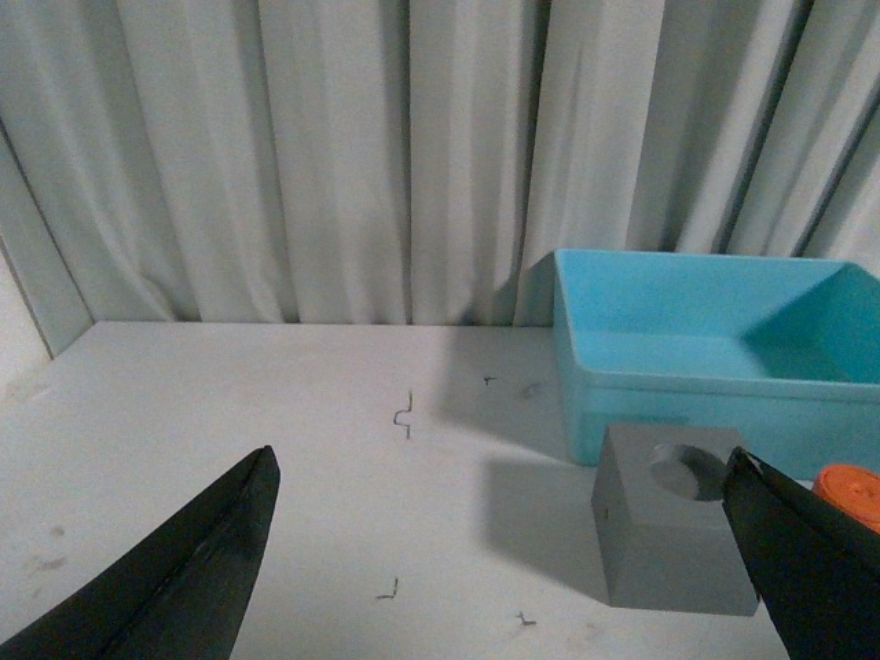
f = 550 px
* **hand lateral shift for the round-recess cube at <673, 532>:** 125 mm to the right.
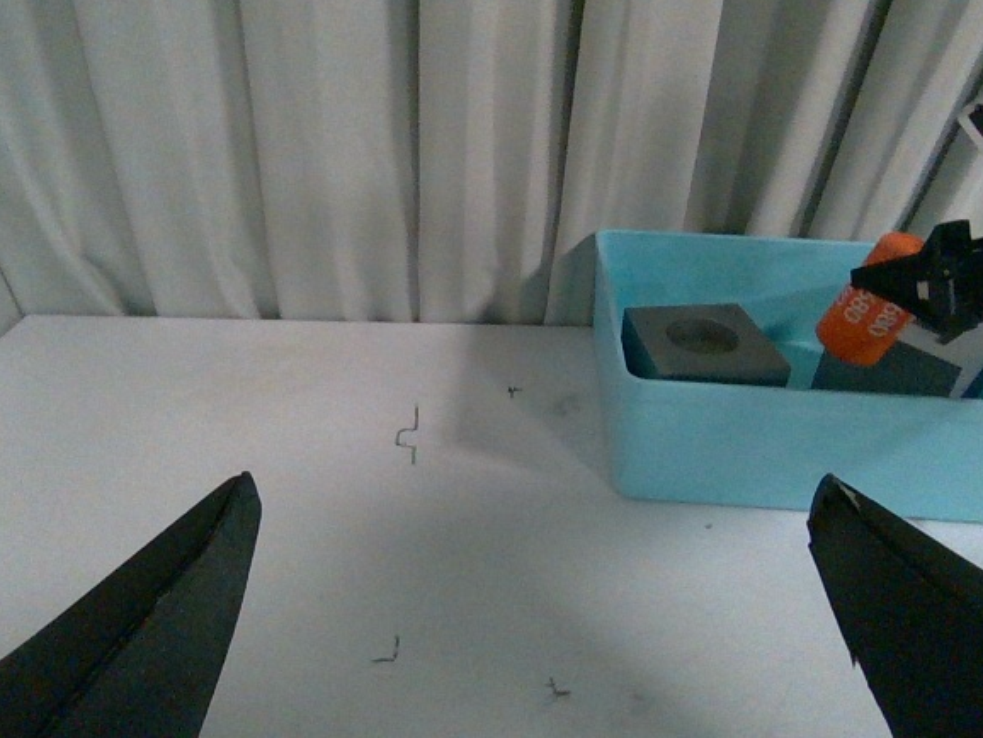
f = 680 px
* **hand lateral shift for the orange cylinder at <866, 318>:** 263 mm to the right.
